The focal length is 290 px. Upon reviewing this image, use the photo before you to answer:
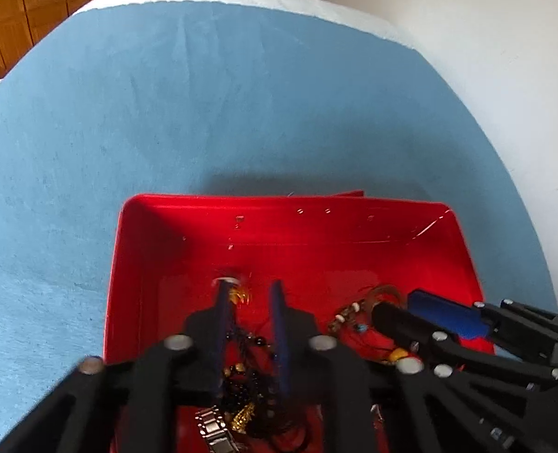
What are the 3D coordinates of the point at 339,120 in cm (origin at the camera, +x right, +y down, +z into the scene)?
(7.7, -13.0, 33.3)

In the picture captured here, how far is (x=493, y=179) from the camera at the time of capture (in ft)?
1.281

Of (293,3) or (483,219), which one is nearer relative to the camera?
(483,219)

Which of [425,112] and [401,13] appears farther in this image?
[401,13]

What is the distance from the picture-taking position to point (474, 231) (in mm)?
302

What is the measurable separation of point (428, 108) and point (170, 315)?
516 millimetres

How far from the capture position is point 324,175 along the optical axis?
10.89 inches

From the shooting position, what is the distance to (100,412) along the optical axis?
49 mm

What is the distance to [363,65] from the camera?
45.5 cm

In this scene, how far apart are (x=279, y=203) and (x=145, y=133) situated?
17.1 cm

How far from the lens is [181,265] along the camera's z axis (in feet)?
0.649

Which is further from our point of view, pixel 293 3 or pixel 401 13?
pixel 401 13

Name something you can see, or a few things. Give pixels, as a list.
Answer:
- black cord necklace (248, 348)
- metal watch band (227, 450)

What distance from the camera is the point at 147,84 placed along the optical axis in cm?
29.1

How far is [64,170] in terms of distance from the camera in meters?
0.210

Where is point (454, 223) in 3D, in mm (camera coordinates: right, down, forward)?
(141, -2, 198)

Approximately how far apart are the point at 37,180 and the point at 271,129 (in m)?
0.247

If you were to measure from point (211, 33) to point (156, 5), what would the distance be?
0.228m
